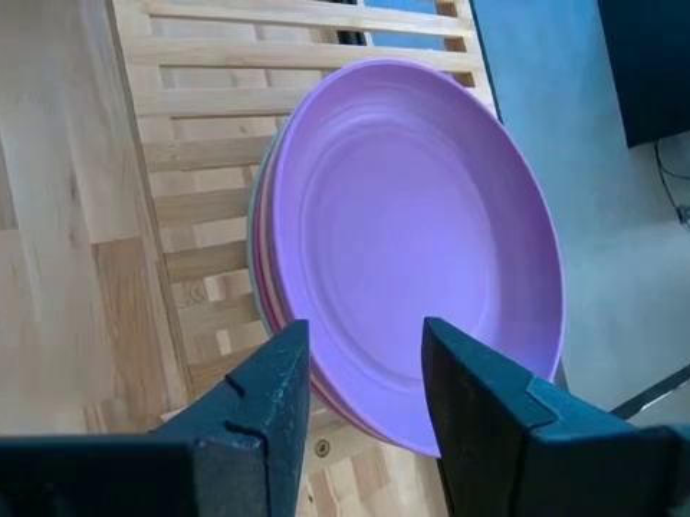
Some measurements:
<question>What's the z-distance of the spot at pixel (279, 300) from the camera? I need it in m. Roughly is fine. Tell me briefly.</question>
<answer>The camera is separated from the spot at pixel (279, 300) by 0.18 meters.</answer>
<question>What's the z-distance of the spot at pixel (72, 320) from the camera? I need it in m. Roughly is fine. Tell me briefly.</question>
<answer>The camera is separated from the spot at pixel (72, 320) by 0.33 meters.</answer>
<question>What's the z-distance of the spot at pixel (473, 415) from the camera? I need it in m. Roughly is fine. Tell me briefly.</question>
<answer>The camera is separated from the spot at pixel (473, 415) by 0.08 meters.</answer>
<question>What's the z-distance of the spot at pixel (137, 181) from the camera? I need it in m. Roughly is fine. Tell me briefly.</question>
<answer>The camera is separated from the spot at pixel (137, 181) by 0.37 meters.</answer>
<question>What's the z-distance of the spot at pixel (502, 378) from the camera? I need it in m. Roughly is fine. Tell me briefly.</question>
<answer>The camera is separated from the spot at pixel (502, 378) by 0.08 meters.</answer>
